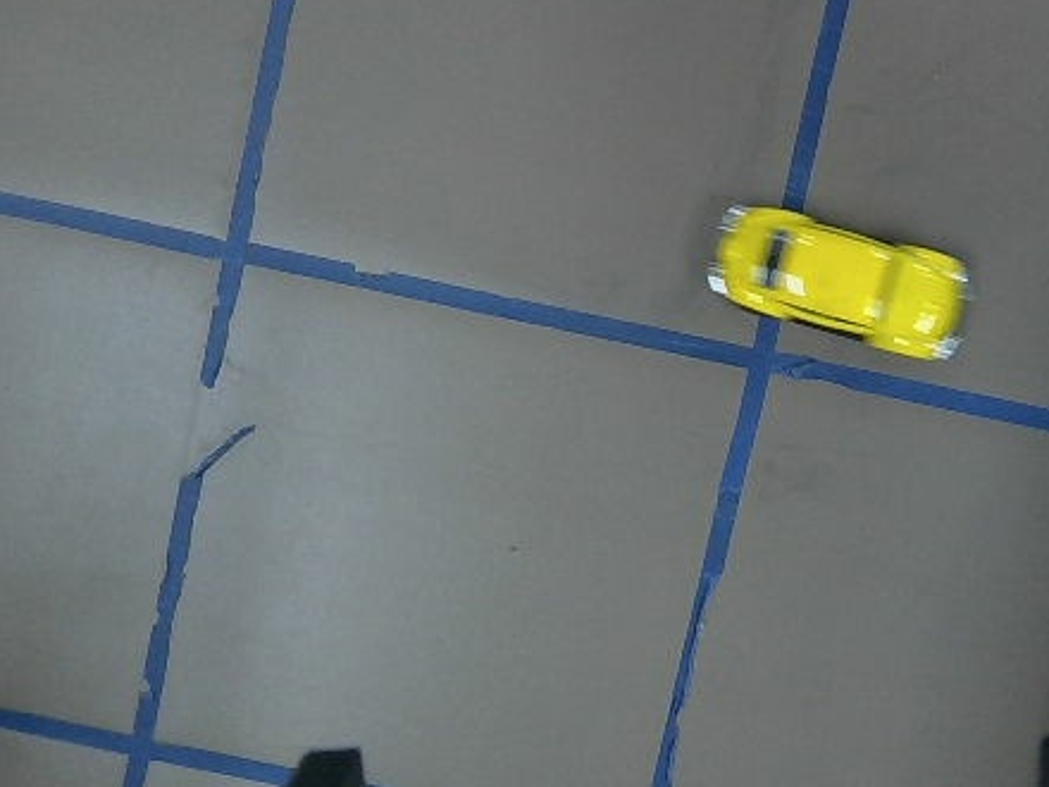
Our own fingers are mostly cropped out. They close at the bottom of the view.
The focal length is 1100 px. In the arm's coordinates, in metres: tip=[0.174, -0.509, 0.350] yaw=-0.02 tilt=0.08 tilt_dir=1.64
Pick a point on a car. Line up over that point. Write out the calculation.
Car: at (785, 265)
Where the gripper would land: (648, 481)
Error right in the picture ≈ 0.062 m
Error up in the picture ≈ 0.098 m
Picture right, in the arm's axes = (cos(yaw), sin(yaw)) = (cos(-0.02), sin(-0.02)) = (1.000, -0.020)
Picture up, in the arm's axes = (-sin(yaw), cos(yaw)) = (0.020, 1.000)
Move = error right × picture right + error up × picture up = 0.062 × (1.000, -0.020) + 0.098 × (0.020, 1.000) = (0.064, 0.097) m
New position = tip + move = (0.174, -0.509) + (0.064, 0.097) = (0.238, -0.412) m
Distance to move = √(0.064² + 0.097²) = 0.116 m
Lined up already (within 0.02 m)? 0.116 ≥ 0.02, so no
